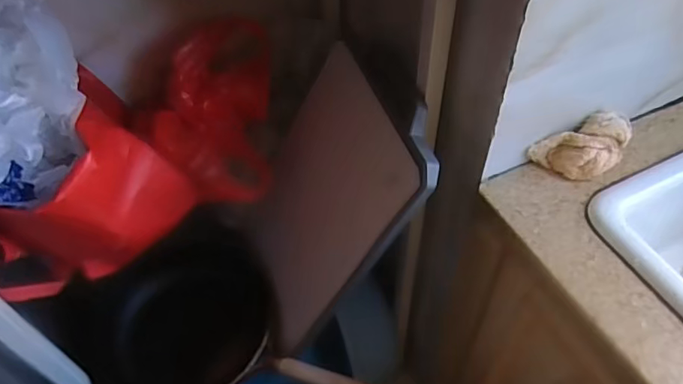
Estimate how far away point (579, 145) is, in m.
0.648
